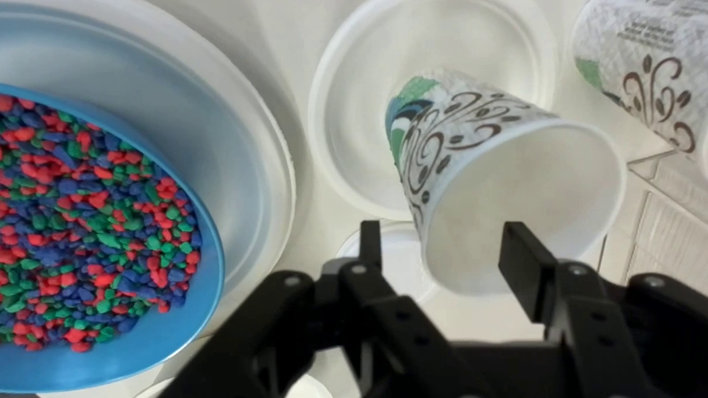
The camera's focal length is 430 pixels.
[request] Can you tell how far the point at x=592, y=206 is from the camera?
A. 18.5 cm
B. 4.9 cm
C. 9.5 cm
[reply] A
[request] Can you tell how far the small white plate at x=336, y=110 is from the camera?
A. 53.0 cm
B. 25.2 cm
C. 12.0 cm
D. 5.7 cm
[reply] B
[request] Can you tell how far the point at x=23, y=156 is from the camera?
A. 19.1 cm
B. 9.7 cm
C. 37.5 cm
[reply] A
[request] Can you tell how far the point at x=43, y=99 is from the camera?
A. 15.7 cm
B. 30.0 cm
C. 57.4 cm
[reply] A
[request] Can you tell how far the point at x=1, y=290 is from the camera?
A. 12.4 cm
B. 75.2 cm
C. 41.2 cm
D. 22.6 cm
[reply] D
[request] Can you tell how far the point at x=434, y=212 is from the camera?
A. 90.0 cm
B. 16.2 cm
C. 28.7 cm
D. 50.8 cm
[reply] B
